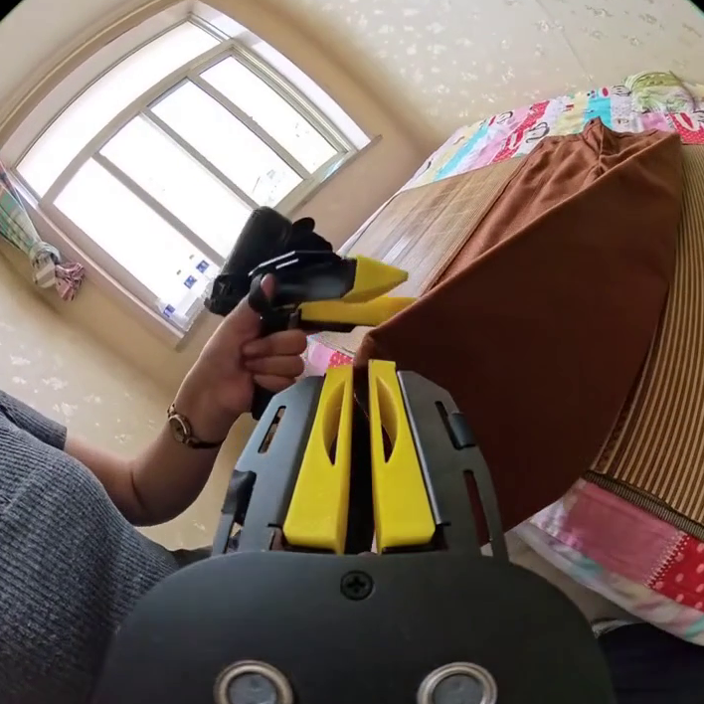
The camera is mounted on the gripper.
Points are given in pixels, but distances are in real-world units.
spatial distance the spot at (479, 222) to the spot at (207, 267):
5.2 feet
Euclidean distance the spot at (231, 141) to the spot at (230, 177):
1.0 feet
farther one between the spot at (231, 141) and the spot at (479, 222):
The spot at (231, 141)
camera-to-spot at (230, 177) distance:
5.2 feet
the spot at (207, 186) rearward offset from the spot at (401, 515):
4.8 feet
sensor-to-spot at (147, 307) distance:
4.7 feet
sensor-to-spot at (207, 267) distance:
5.3 feet
